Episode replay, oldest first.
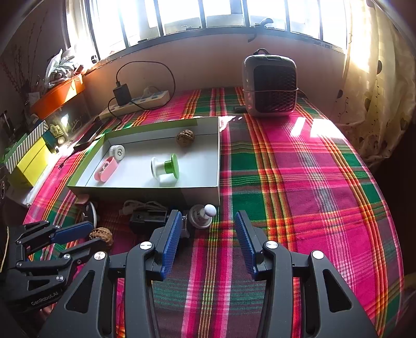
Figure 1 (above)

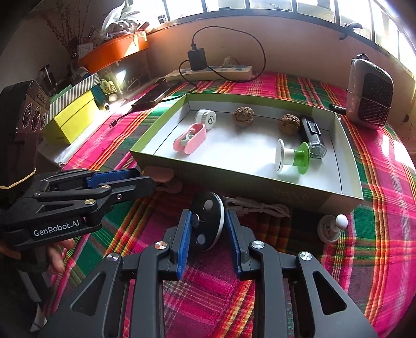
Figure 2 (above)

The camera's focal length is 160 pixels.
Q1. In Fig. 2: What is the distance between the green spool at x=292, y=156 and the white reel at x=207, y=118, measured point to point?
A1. 11.9 cm

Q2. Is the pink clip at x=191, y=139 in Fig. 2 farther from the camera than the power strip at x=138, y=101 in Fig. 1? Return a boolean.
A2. False

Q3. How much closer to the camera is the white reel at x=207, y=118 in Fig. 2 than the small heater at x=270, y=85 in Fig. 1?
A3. 4.5 cm

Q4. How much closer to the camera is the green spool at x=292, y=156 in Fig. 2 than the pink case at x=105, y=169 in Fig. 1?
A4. 8.8 cm

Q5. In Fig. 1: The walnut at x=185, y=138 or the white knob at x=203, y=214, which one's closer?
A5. The white knob

